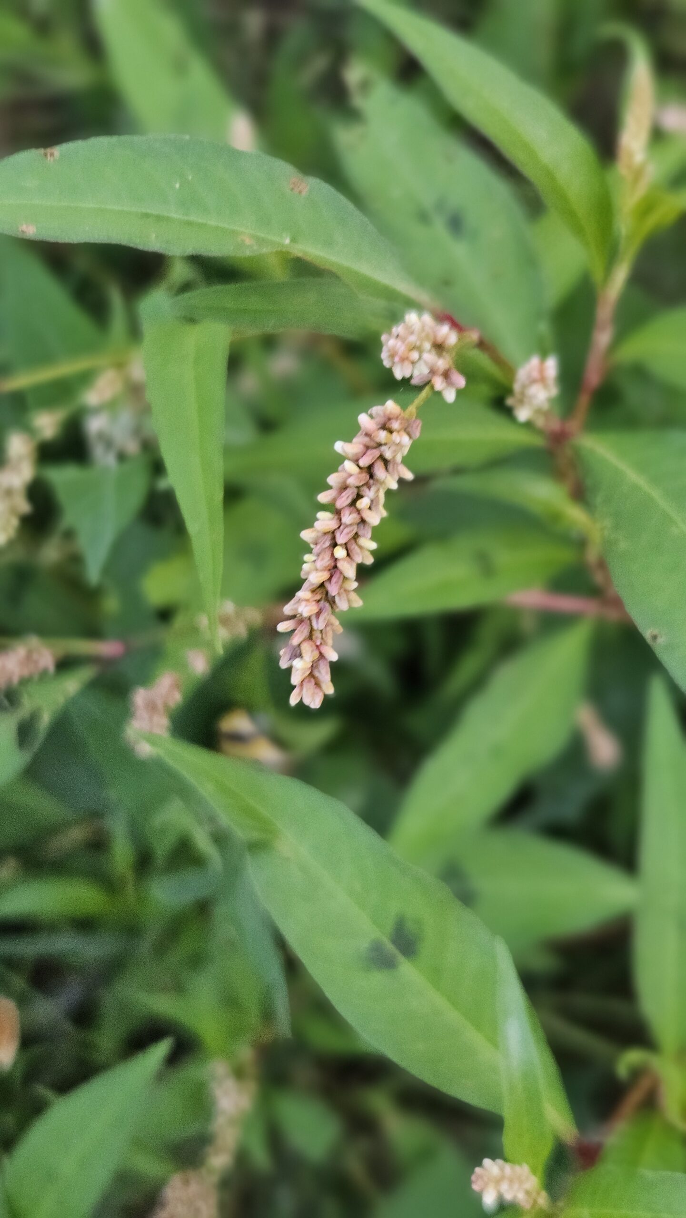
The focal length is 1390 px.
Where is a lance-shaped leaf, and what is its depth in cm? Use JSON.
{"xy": [363, 923], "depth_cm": 15.5}
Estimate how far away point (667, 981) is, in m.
0.227
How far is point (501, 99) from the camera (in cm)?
16.0
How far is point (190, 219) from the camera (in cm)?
14.5
